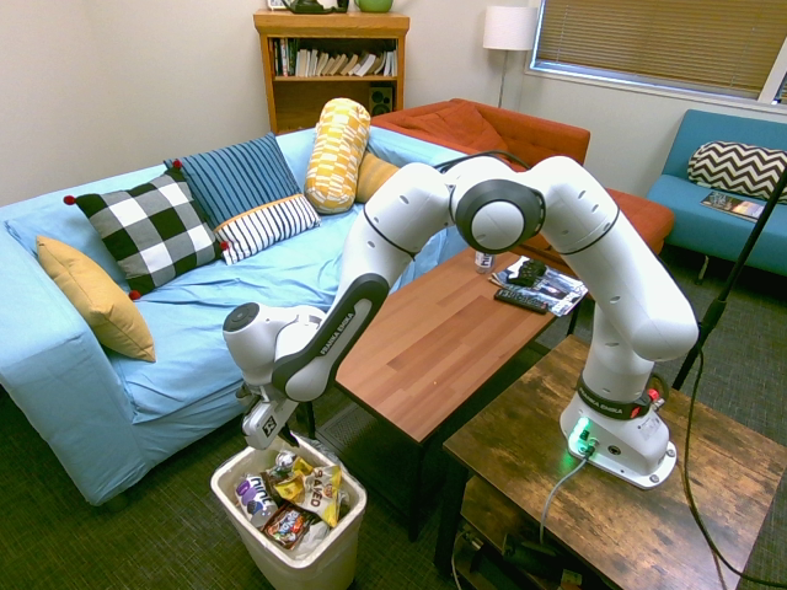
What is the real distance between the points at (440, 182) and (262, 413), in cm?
51.2
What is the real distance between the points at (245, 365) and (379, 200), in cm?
36.3
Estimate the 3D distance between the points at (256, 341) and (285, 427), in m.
0.238
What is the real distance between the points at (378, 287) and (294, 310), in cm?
19.4
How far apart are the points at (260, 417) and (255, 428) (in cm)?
2.0
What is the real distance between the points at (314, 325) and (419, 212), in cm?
26.8
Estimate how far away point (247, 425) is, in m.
0.867
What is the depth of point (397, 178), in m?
0.720
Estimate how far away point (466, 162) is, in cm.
75.0
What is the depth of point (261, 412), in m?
0.878
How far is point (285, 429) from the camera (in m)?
0.961
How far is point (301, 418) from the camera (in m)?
1.007
